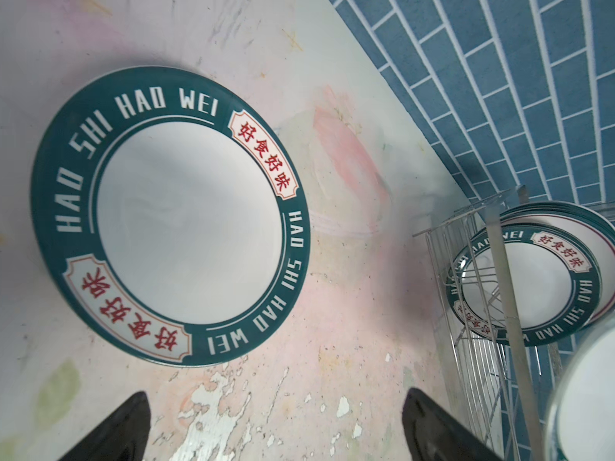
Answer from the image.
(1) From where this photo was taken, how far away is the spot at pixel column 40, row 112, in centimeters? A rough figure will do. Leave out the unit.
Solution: 13
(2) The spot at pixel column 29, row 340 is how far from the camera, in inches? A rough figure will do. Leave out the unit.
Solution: 4
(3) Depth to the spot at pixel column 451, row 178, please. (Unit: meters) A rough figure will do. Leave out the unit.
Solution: 0.64
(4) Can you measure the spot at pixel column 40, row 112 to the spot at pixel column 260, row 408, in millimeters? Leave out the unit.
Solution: 232
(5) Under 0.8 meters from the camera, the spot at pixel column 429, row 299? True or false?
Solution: true
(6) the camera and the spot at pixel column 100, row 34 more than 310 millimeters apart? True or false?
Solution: false
